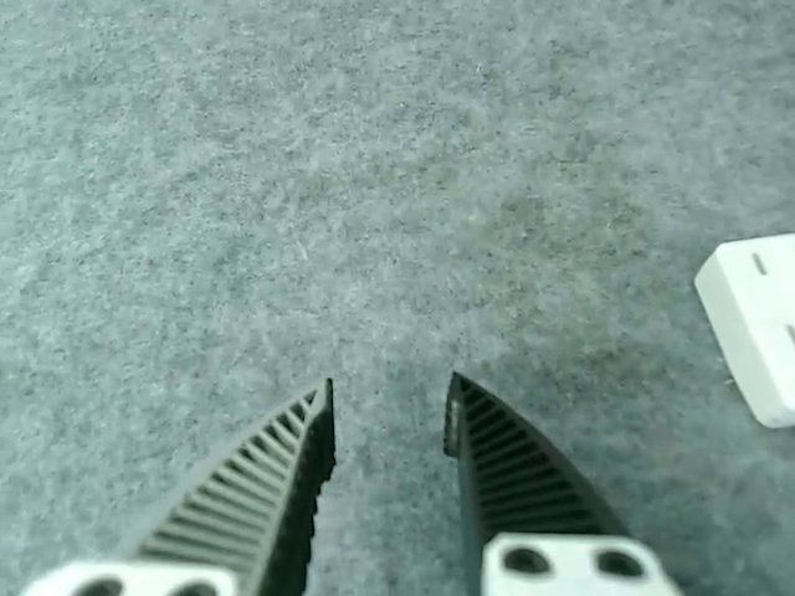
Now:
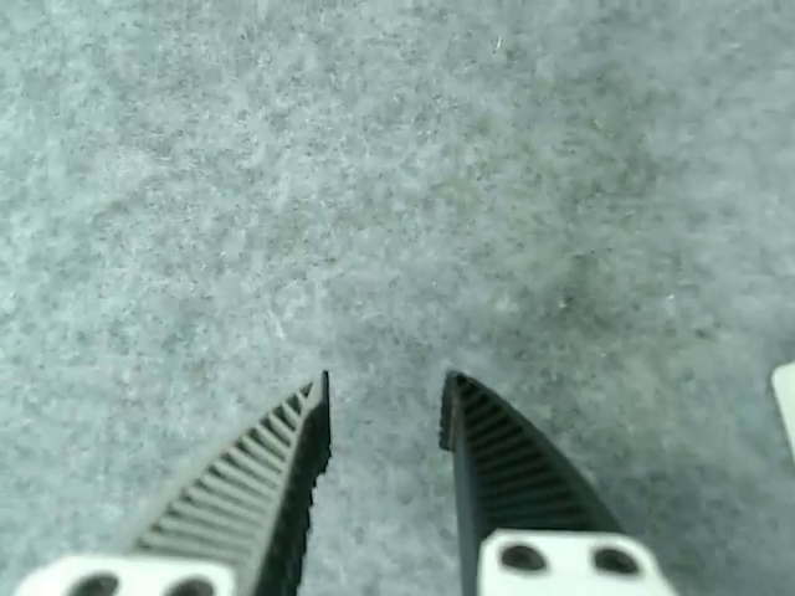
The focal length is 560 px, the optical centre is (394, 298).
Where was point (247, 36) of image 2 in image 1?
[296, 70]
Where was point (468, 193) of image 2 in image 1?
[453, 163]
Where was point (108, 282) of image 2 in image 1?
[177, 226]
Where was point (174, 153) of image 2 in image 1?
[236, 142]
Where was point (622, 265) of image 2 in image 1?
[570, 207]
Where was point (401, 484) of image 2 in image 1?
[392, 365]
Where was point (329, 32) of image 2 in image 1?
[355, 67]
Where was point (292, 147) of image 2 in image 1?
[323, 136]
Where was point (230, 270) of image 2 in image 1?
[269, 217]
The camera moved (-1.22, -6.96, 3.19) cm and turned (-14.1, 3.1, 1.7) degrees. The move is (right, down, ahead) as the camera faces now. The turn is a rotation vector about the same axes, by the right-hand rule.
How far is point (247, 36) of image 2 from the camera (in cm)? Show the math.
In image 1: (296, 70)
Lens distortion: small
Without the rotation = (296, 70) rotated by (14.1, -3.1, -1.7) degrees = (237, -113)
Shift in y = -113 − 36 = -149 px
Pixels from centre = -113 − 298 = -411 px
Depth = (focal length × move down − pixels from centre × move ahead) / shift = (560 × (-6.96) − (-411) × 3.19) / (-149) = (-3897.6 − (-1311.09)) / (-149) = -2586.51 / (-149) = 17.4 cm
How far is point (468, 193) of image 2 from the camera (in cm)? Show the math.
In image 1: (453, 163)
Lens distortion: small
Without the rotation = (453, 163) rotated by (14.1, -3.1, -1.7) degrees = (420, 4)
Shift in y = 4 − 193 = -189 px
Pixels from centre = 4 − 298 = -294 px
Depth = (focal length × move down − pixels from centre × move ahead) / shift = (560 × (-6.96) − (-294) × 3.19) / (-189) = (-3897.6 − (-937.86)) / (-189) = -2959.74 / (-189) = 15.7 cm
